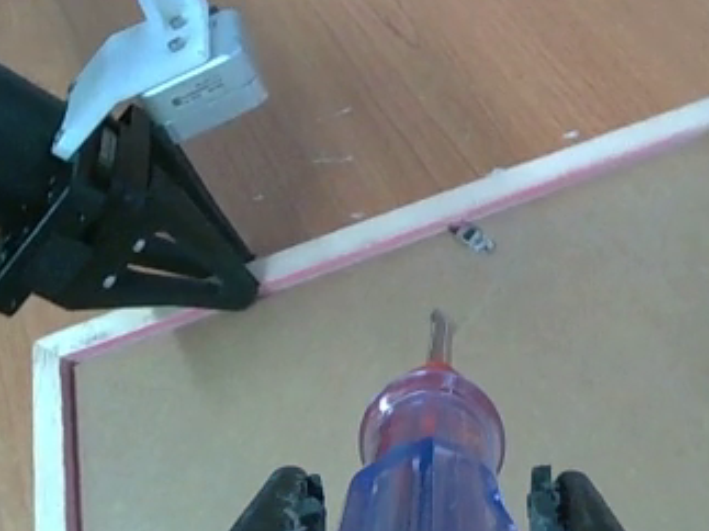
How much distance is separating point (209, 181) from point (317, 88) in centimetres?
7.5

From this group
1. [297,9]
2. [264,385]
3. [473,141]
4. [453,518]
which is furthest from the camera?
[297,9]

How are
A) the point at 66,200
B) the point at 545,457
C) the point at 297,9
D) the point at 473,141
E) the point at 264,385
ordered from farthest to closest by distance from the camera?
1. the point at 297,9
2. the point at 473,141
3. the point at 264,385
4. the point at 545,457
5. the point at 66,200

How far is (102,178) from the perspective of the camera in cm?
31.0

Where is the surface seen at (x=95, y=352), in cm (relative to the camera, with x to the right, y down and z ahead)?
(-11.9, 4.0, 40.8)

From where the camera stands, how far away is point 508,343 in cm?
34.8

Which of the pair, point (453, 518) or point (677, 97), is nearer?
point (453, 518)

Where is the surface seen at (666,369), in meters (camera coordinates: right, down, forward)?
(0.120, 0.040, 0.325)

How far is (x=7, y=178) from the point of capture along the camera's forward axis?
306 mm

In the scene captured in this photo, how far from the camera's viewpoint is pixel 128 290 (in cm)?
35.3

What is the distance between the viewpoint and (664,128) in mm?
376

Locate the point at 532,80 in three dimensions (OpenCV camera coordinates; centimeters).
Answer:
(8.9, -9.3, 42.1)

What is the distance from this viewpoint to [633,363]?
0.329 meters

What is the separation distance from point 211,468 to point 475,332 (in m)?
0.122

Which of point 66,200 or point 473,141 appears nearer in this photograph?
point 66,200

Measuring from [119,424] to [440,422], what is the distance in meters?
0.298

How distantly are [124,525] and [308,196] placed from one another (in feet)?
0.551

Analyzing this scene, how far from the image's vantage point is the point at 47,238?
306 millimetres

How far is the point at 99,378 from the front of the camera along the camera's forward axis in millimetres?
403

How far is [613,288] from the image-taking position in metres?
0.347

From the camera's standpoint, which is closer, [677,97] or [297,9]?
[677,97]

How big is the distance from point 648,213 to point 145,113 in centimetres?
20.9

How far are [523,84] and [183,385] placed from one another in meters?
0.216
